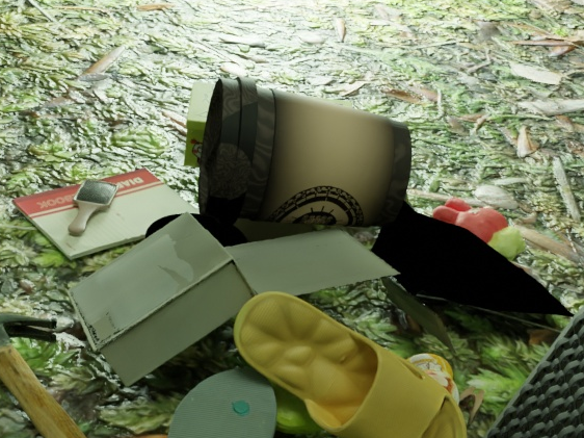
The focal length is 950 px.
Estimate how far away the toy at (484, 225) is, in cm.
132.5
